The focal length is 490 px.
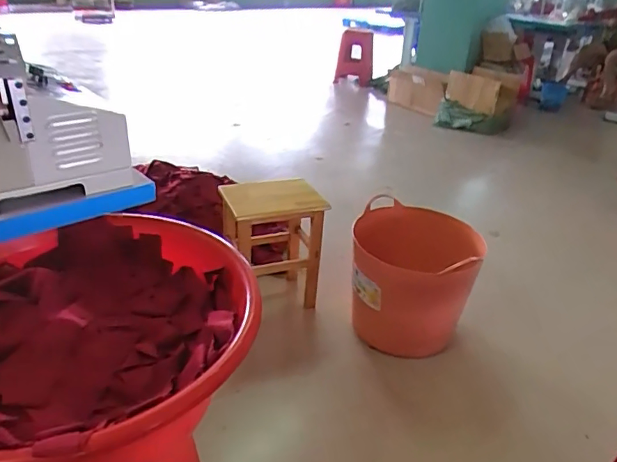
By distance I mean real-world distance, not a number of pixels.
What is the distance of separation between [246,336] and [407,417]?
839 millimetres

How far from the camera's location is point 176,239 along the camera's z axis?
933 mm

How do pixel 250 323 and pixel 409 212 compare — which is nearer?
pixel 250 323

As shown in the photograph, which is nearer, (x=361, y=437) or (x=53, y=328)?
(x=53, y=328)

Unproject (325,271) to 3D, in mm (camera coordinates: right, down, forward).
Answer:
(67, 157, 1932)

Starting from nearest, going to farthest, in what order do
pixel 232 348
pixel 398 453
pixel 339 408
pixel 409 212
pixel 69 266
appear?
pixel 232 348
pixel 69 266
pixel 398 453
pixel 339 408
pixel 409 212

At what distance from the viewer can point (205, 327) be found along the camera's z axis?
753 mm

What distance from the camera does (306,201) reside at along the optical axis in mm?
1544

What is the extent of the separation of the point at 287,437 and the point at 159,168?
140.1cm

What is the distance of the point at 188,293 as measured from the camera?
911 millimetres

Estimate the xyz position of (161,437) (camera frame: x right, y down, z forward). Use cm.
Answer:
(-18.9, 26.7, 63.6)

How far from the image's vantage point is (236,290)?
82.5 cm

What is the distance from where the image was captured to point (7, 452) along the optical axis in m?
0.506

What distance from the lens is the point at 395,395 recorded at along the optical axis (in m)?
1.426

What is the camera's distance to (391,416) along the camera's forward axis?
136.4 centimetres

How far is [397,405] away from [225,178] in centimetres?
125.1

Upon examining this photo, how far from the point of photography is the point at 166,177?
2138mm

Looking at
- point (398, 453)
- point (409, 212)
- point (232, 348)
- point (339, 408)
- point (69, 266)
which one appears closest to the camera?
point (232, 348)

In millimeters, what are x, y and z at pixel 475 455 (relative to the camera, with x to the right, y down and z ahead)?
(424, 568, 1249)

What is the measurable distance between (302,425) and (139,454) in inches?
31.60

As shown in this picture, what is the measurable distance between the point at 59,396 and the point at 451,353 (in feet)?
3.900

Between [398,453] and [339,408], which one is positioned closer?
[398,453]

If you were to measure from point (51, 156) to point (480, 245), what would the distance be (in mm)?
1100
